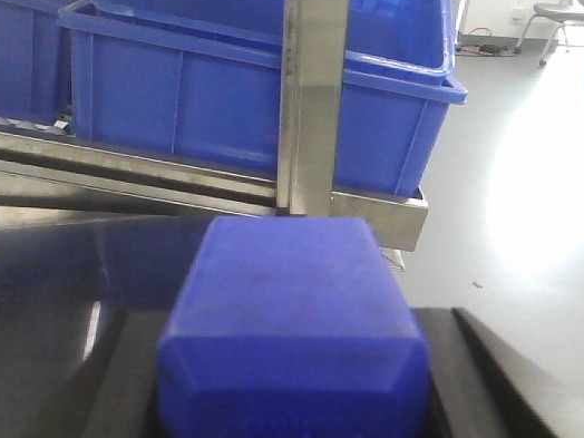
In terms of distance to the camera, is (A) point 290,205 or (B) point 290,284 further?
(A) point 290,205

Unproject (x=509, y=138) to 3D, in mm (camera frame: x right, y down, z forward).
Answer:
(1084, -401, 2749)

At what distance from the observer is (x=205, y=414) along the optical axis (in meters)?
0.077

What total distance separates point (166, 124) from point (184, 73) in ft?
0.229

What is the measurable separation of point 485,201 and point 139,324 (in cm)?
224.5

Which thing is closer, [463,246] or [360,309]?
[360,309]

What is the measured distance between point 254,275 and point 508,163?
261.8cm

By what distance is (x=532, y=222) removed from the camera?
2065 mm

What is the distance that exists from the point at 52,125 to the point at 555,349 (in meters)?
1.371

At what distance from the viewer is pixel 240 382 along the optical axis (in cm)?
7.7

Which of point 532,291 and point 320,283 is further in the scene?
point 532,291

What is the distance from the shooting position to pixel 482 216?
209.5cm

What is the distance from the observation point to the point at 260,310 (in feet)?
0.279

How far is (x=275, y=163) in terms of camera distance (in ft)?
2.273

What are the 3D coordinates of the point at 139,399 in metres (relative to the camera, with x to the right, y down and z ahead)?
(-0.022, 0.027, 0.083)

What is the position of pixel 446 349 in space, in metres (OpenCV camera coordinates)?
(0.026, 0.022, 0.094)

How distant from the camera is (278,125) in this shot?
26.41 inches

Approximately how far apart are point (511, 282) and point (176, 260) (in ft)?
4.754

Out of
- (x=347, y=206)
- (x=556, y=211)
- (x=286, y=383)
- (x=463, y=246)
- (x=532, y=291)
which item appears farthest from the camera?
(x=556, y=211)

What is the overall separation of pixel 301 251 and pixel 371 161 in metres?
0.600

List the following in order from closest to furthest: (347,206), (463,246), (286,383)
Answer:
(286,383)
(347,206)
(463,246)

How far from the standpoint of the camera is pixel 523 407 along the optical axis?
0.077 m

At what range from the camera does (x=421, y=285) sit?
1723mm
